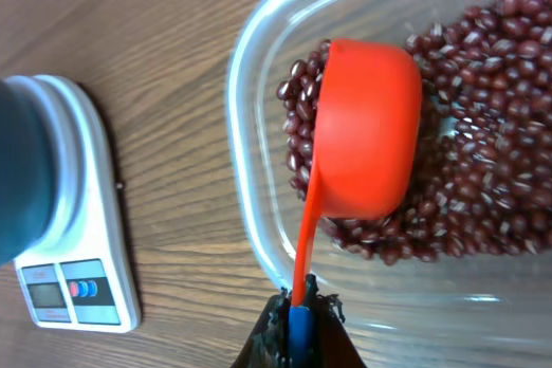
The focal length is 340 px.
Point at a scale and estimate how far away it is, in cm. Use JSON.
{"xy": [73, 271], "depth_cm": 28.1}
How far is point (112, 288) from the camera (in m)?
0.260
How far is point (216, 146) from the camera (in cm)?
22.5
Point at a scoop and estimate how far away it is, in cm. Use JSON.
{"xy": [371, 84], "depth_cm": 10.1}
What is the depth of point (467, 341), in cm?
15.8
